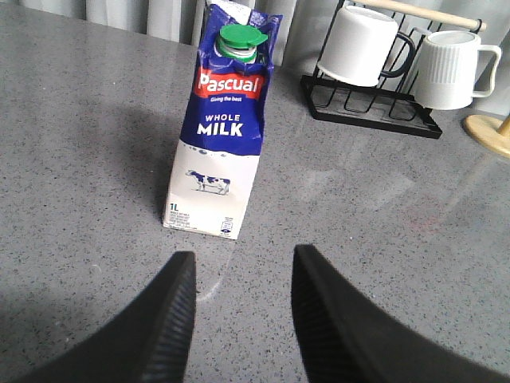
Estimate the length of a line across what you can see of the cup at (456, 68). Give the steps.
Real span ≈ 11.5 cm
Opposite edges: (449, 109), (464, 31)
Apparent span = √((464 - 449)² + (109 - 31)²) = 79 px
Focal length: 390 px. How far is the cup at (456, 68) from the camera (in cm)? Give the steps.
Depth = focal length · real span / apparent span = 390 · 11.5 / 79 = 56.8 cm
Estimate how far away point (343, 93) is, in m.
0.732
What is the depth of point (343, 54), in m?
0.555
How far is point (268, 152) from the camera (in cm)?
52.5
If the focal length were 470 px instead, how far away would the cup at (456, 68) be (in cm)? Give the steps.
Depth = focal length · real span / apparent span = 470 · 11.5 / 79 = 68.4 cm
